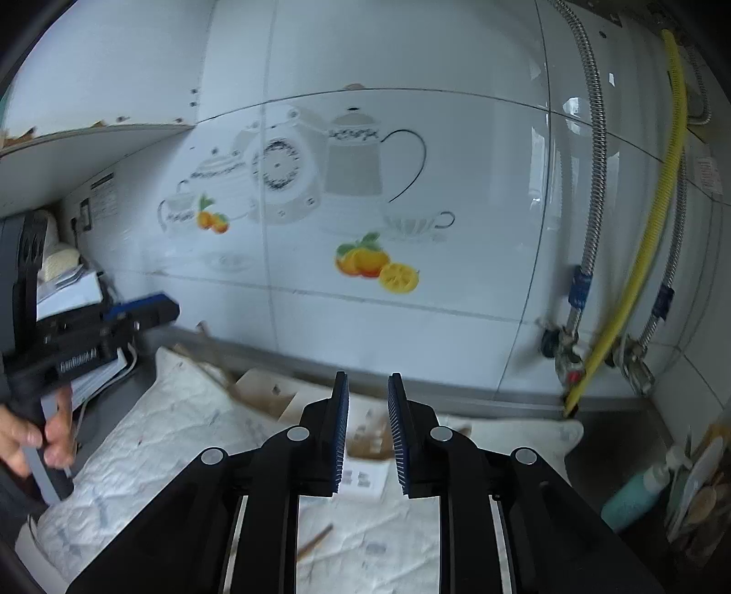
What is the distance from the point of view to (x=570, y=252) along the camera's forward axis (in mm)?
251

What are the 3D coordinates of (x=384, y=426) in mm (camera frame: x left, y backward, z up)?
(-23, -297, -129)

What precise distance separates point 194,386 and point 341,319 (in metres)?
0.336

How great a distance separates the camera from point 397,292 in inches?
12.93

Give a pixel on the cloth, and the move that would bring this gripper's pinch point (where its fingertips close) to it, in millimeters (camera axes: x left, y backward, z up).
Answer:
(160,448), offset (338, -202, -190)

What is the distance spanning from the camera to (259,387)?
0.327 meters

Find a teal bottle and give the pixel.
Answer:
(640, 491)

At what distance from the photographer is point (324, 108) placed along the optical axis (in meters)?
0.252

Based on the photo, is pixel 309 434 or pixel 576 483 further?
pixel 576 483

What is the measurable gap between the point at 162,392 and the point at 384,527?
47.6cm

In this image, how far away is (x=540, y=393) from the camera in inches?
13.20

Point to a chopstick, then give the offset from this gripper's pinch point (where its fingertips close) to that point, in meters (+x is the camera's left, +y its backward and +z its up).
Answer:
(315,542), offset (0.060, -0.121, -0.241)

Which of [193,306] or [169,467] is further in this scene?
[193,306]

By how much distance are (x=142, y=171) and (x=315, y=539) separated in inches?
24.89

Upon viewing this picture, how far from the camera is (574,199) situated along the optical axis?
0.738ft

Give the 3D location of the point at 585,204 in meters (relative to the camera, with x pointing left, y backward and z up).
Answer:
(-0.243, -0.222, 0.118)

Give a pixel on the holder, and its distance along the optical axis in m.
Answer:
(363, 478), 0.282 m

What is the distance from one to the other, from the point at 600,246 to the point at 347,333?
341 millimetres

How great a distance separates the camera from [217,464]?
0.199 ft

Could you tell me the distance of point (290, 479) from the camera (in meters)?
0.061
